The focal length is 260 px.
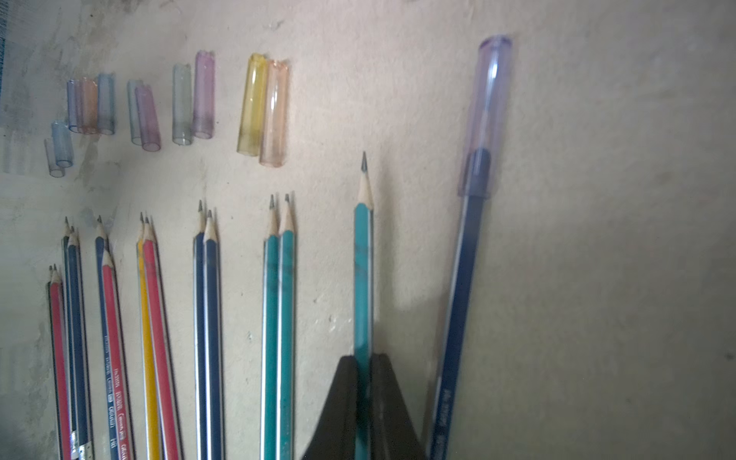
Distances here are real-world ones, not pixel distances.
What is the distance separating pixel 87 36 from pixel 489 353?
403 mm

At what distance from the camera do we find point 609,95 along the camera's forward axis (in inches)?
2.99

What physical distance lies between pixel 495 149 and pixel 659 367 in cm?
7.1

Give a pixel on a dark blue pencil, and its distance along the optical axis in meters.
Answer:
(458, 318), 0.088 meters

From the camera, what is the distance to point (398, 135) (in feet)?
0.338

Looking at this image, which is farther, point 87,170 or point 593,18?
point 87,170

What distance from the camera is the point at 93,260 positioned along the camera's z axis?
0.217 m

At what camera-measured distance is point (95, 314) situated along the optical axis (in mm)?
211

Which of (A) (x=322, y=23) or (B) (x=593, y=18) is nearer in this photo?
(B) (x=593, y=18)

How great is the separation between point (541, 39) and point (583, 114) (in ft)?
0.090

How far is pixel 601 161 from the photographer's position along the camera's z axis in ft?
0.250

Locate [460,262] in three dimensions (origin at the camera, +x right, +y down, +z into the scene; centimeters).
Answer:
(3.3, 1.1, 8.8)

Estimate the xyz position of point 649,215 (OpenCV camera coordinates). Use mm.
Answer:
(79, -3, 71)

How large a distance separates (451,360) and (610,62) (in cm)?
9.8

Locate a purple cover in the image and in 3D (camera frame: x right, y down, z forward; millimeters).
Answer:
(488,111), at (43, -37, 89)

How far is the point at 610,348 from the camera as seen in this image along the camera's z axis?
7.3cm

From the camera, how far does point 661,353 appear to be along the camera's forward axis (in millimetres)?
69

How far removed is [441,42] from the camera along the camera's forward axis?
3.85 inches

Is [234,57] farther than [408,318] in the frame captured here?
Yes

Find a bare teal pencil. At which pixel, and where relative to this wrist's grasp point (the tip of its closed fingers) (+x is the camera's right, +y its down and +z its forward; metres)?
(363,259), offset (0.000, -0.040, 0.005)
